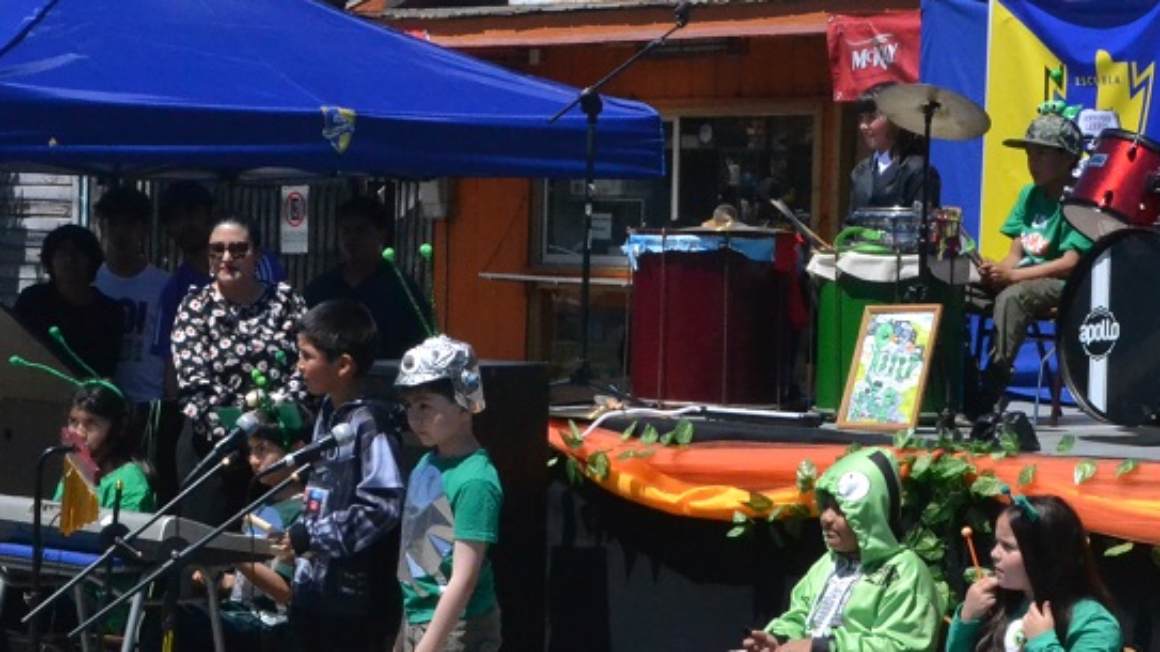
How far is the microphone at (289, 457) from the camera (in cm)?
705.1
